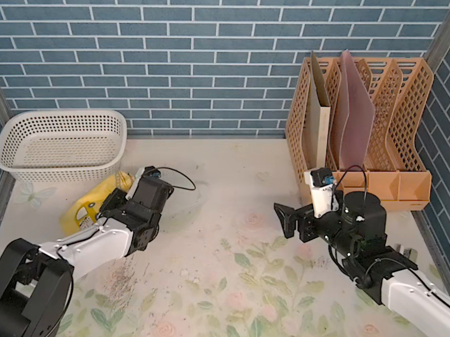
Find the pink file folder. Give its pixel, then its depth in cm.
(353, 110), 93.7 cm
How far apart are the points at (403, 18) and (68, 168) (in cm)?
93.5
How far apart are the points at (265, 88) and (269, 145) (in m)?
0.180
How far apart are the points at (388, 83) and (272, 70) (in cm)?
31.7
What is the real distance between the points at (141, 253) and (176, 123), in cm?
44.9
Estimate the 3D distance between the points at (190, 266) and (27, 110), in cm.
67.9
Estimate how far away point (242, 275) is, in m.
0.941
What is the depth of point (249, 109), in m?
1.189
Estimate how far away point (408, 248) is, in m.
0.982
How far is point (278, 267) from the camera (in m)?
0.957
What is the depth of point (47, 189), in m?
1.100
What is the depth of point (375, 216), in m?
0.624
